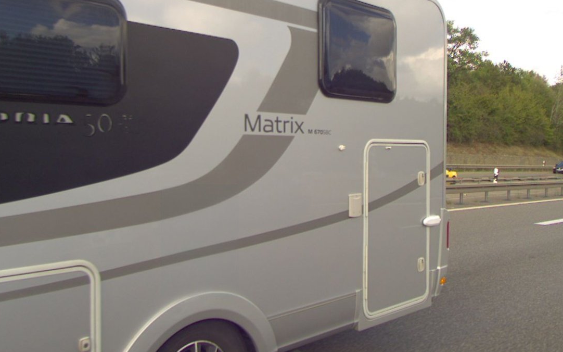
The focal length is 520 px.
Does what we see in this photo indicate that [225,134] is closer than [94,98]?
No

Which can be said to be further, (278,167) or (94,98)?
(278,167)

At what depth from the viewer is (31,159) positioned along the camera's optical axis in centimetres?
199

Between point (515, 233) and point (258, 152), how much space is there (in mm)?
9768

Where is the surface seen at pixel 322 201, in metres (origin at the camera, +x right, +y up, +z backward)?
(0.24, -0.15, -3.18)

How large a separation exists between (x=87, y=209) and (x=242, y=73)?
1076 mm

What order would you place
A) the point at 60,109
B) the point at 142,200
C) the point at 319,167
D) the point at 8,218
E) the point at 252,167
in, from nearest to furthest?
the point at 8,218 → the point at 60,109 → the point at 142,200 → the point at 252,167 → the point at 319,167

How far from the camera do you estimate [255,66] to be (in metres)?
2.79

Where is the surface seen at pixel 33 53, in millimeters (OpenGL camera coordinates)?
(-988, 469, -1994)

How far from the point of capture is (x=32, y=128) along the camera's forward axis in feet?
6.46

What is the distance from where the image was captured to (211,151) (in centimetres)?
261

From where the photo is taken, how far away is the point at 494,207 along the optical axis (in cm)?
1730

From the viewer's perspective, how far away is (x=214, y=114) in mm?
2640

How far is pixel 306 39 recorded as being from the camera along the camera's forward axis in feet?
10.0

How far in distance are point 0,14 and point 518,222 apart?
13.2 m

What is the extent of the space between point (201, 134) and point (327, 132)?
0.93 m

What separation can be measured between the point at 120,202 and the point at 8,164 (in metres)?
0.55

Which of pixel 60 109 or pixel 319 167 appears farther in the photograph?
pixel 319 167

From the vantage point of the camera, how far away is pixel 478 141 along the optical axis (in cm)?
6062

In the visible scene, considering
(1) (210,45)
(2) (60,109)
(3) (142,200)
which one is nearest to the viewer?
(2) (60,109)

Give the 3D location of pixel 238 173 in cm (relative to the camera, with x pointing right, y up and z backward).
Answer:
(-23, 2, -275)

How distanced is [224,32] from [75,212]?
117cm

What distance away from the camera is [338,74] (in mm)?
3242
